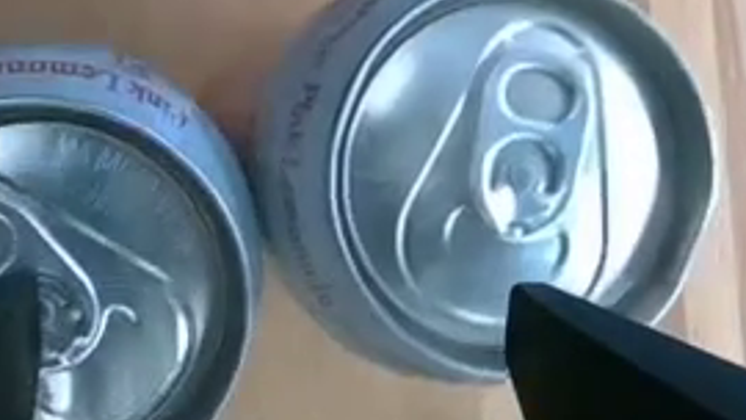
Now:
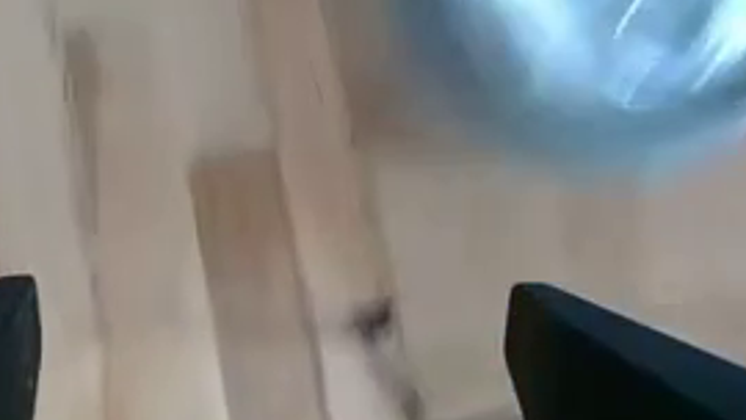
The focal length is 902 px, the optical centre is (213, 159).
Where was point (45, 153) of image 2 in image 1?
out of view
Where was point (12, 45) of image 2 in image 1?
out of view
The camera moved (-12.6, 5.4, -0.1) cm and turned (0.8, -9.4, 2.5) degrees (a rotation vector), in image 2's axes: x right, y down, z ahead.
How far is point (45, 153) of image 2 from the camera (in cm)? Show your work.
In image 1: out of view, so can't triangulate
Depth ≈ 39.2 cm
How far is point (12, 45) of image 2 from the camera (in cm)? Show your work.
In image 1: out of view, so can't triangulate
Depth ≈ 39.2 cm
